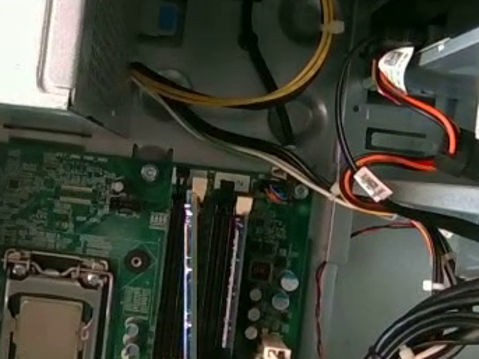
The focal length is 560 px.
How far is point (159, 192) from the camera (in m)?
0.266
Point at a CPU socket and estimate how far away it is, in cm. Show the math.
Pixel: (57, 296)
Opposite edges: (2, 321), (105, 327)
Size in pixels = sqrt((105 - 2)^2 + (327 - 321)^2) = 103 px
True size ≈ 4.9 cm
Distance from the camera = focal length * true size / size in pixels = 560 * 4.9 / 103 = 26.6 cm
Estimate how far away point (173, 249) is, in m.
0.261
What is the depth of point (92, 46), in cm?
14.4
